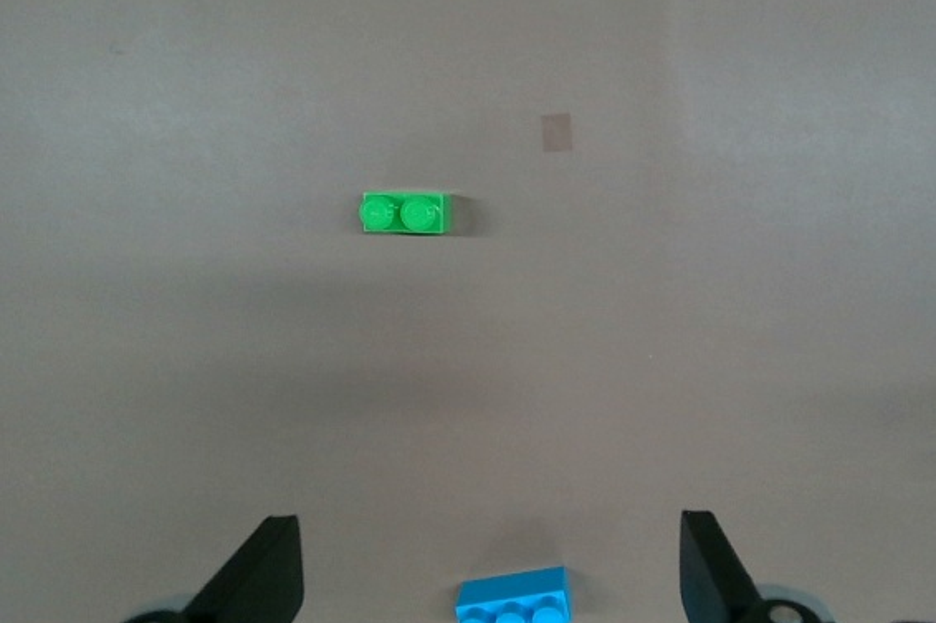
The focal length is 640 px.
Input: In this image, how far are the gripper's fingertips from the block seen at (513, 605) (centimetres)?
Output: about 42.6 cm
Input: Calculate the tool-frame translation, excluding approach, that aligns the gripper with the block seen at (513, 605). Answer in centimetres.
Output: 0.8 cm left, 24.1 cm down
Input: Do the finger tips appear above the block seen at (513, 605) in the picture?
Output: yes
